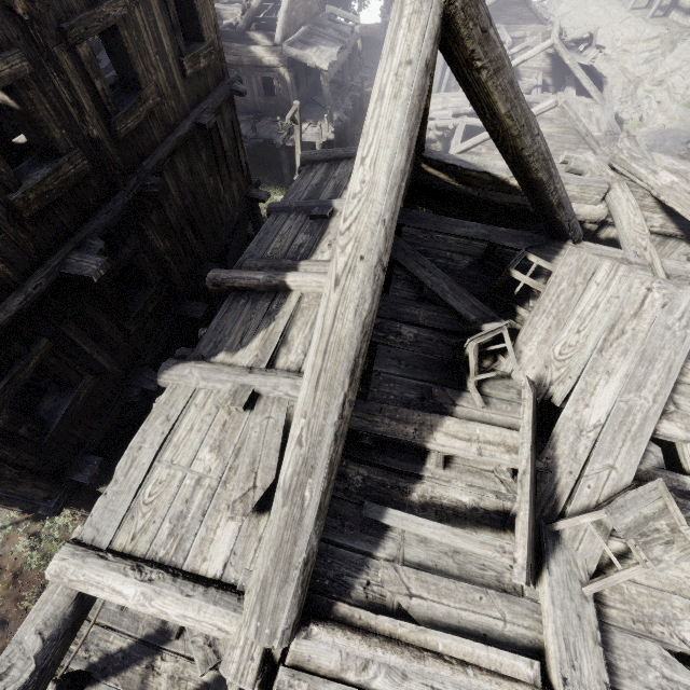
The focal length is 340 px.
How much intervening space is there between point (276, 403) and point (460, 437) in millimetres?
2151

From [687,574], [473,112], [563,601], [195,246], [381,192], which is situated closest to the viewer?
[381,192]

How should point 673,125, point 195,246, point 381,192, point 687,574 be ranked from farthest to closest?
point 673,125 > point 195,246 > point 687,574 > point 381,192

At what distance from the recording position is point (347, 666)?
2.68 meters

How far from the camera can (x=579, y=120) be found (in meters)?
16.5

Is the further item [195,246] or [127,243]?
[195,246]

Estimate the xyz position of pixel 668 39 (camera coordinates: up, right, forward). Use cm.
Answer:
(2643, 2801, 2983)

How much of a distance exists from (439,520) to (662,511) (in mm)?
1884

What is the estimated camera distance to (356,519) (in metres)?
3.48

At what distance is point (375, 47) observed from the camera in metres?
39.7

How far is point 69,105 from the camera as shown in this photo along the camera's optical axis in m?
4.87

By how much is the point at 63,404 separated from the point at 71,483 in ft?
4.93

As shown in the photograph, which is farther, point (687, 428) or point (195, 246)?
point (195, 246)

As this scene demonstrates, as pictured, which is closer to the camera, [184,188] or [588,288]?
[588,288]

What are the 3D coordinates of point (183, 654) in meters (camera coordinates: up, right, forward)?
(-4.58, -2.38, 5.10)

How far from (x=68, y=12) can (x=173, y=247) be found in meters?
3.78

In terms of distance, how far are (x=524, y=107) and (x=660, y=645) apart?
5.22 m

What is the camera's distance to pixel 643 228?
6.21m

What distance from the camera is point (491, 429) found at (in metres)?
3.75

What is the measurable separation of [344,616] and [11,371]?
533 cm

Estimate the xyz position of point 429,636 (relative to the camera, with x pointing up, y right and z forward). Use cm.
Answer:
(-243, 70, 287)

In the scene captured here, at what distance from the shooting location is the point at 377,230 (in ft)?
8.73

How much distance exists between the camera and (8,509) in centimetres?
755
